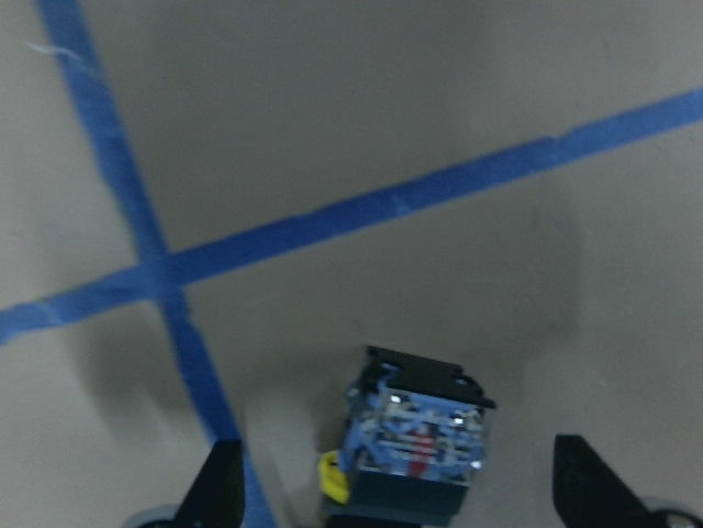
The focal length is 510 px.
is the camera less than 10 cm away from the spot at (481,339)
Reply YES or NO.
NO
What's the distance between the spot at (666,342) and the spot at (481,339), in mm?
68
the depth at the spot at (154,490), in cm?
16.1
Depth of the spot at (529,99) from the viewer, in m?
0.150
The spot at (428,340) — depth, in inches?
6.4
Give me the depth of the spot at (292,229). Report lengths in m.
0.149
